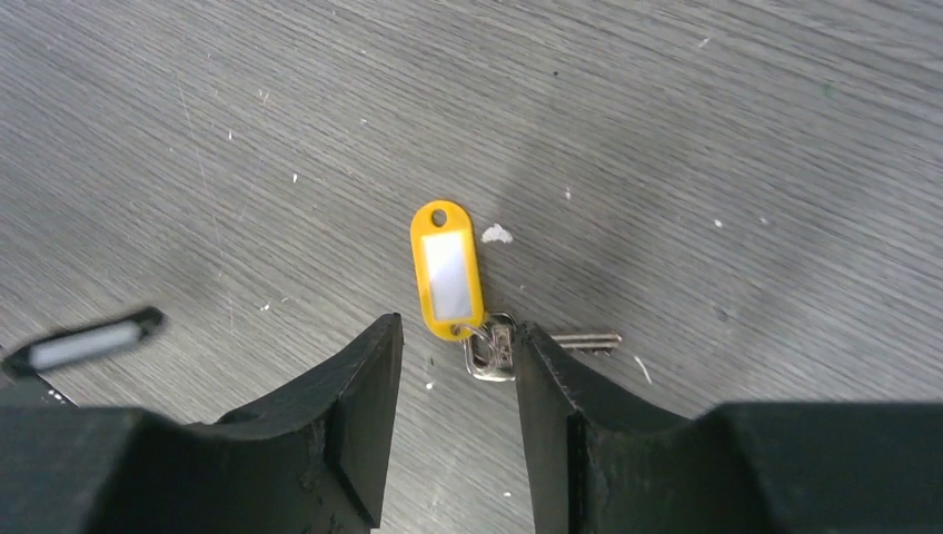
Find the true width of the yellow-tagged key at (440, 230). Tell me briefly.
Answer: I'd say 2.2 cm.
What is the distance between the camera and the yellow-tagged key at (440, 230)? Tell me briefly.
Answer: It's roughly 16.5 cm from the lens.
wondering how long the yellow-tagged key at (440, 230) is
Tell me briefly.
Answer: I'd say 4.9 cm.
